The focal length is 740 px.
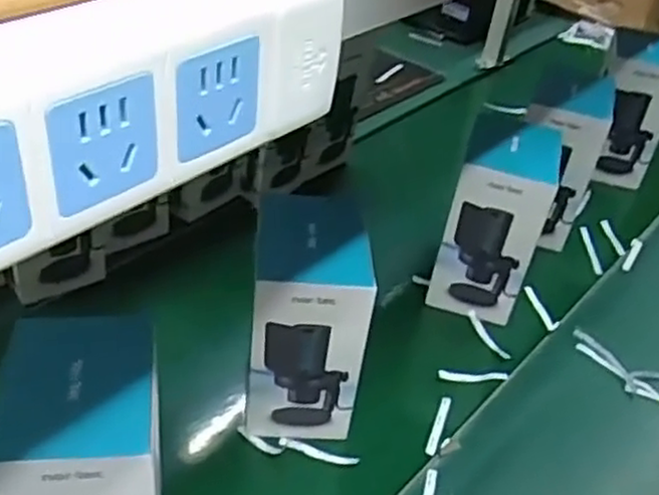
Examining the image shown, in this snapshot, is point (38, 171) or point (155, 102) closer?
point (38, 171)

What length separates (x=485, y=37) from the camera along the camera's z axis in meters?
1.70

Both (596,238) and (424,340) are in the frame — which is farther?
(596,238)

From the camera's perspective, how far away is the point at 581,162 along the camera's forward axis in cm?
110.4

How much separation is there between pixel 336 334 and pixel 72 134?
1.846 feet

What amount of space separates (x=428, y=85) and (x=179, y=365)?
786 mm

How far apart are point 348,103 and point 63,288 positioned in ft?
1.71

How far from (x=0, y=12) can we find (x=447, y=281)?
0.86 metres

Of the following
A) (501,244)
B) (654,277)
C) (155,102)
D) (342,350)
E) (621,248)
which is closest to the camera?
(155,102)

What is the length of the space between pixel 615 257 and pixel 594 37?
956 mm

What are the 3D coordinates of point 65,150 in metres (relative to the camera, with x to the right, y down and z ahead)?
(-0.068, -0.025, 0.191)

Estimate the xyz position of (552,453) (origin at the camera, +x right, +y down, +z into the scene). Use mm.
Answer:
(250, 231, 837)

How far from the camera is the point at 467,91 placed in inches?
68.63

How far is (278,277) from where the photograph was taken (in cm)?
70.6

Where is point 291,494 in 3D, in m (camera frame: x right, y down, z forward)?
(-0.040, 0.260, 0.777)

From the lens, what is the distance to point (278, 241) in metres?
0.73

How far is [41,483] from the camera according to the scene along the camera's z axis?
533 mm

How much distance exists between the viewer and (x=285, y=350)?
0.75m

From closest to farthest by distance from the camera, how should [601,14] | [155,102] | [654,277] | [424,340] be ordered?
[155,102], [424,340], [654,277], [601,14]

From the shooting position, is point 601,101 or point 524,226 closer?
point 524,226

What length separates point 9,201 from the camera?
18.4 centimetres

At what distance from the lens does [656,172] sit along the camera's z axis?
1.54m

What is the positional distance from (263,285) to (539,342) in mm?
475
